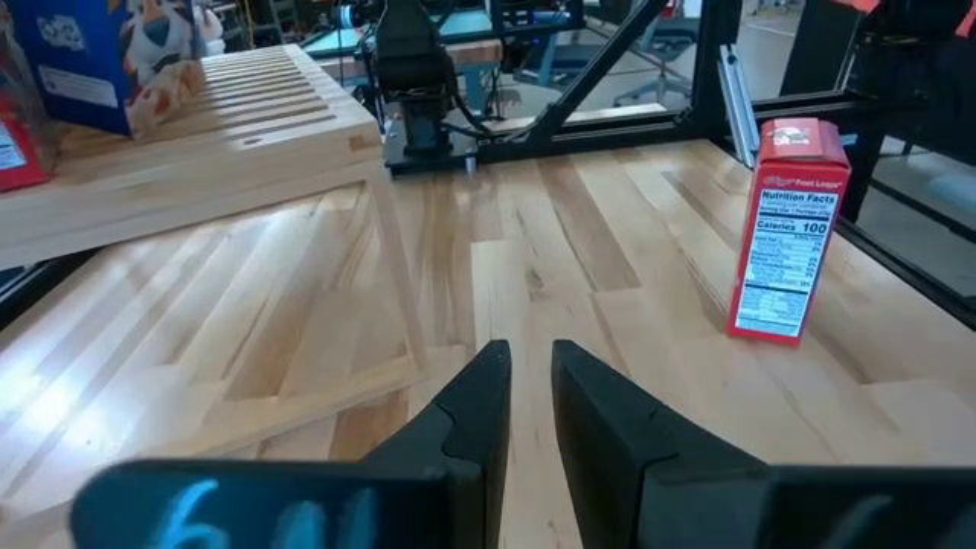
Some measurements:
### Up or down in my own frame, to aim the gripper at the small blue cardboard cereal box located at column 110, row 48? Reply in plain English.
To aim directly at the small blue cardboard cereal box located at column 110, row 48, the end effector must shift, in its own frame, up.

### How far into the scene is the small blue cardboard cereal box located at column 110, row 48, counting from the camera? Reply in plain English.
Relative to the camera, the small blue cardboard cereal box sits at a depth of 23.1 cm.

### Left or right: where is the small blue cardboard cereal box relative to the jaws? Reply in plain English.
Relative to the end effector, the small blue cardboard cereal box falls on the left.

